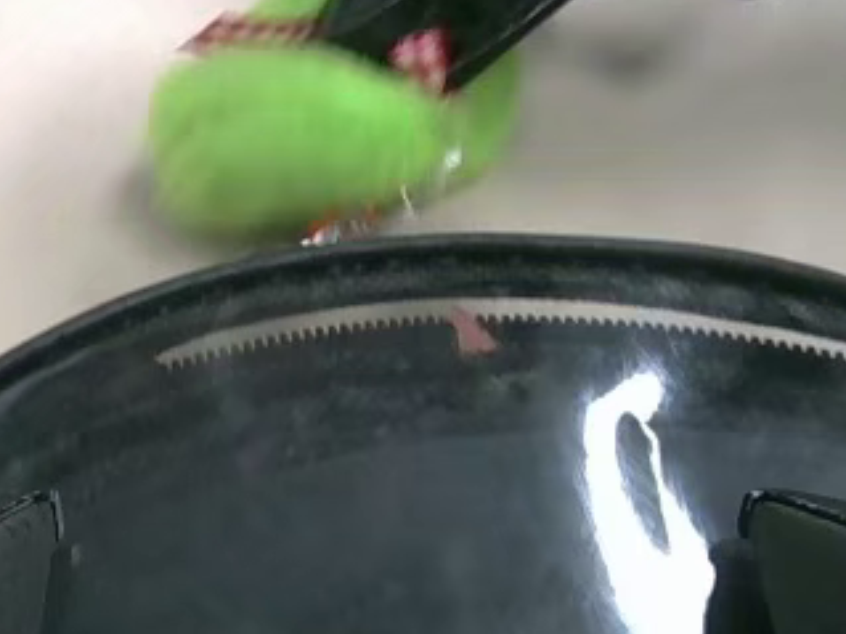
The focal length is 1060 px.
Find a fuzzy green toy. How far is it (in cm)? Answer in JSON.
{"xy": [274, 139], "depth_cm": 14.6}
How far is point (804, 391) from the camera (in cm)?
11.5
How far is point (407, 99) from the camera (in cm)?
14.9
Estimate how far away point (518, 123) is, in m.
0.172
